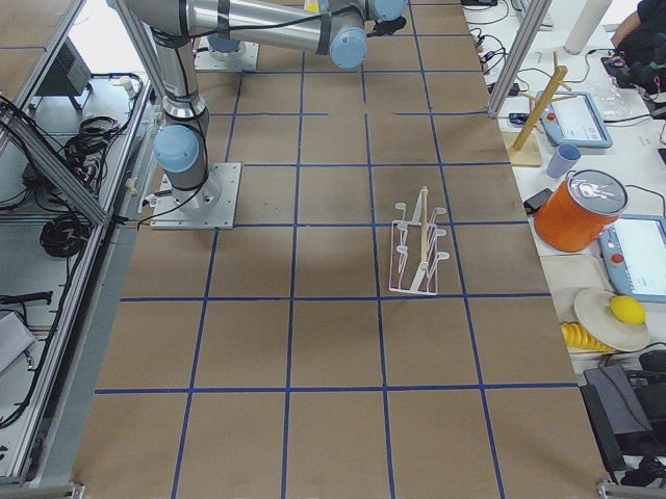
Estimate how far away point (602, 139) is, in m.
1.393
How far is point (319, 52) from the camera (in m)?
0.796
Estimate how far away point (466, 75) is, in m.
1.520
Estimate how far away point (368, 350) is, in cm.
98.9
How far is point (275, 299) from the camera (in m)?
1.059
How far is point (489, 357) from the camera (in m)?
0.978
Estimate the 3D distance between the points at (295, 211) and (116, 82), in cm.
201.5
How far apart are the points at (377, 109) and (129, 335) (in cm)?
110.5
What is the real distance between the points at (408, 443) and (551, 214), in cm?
77.3
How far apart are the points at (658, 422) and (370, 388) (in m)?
0.670
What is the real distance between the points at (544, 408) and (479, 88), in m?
1.140
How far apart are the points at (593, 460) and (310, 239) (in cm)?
87.1
